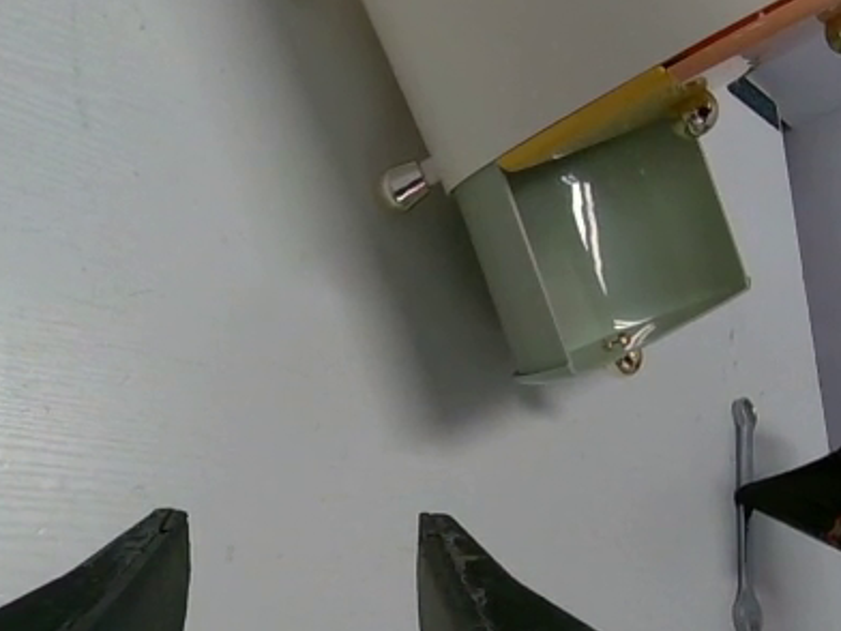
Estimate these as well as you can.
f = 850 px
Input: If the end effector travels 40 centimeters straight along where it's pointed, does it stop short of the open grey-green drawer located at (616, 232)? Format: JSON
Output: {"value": false}
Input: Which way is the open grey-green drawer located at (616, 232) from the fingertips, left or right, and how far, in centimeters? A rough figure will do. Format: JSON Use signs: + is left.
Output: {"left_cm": -16}
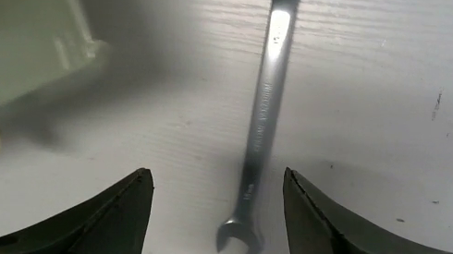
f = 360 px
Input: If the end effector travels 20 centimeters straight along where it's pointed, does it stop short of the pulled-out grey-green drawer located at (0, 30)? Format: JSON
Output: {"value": false}
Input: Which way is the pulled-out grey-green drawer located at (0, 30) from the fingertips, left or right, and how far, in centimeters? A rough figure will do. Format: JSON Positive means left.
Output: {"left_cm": 15}
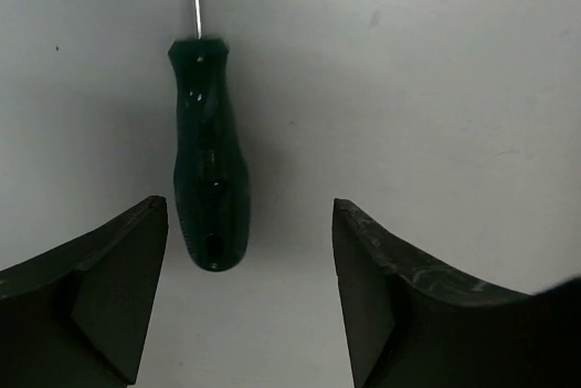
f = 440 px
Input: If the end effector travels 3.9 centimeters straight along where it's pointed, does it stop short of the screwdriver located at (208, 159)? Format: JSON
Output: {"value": false}
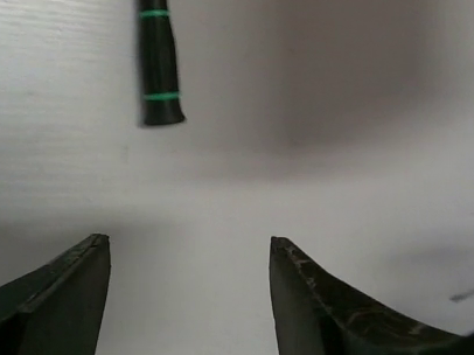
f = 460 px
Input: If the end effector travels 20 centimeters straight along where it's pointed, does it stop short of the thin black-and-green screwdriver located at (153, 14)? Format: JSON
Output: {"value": false}
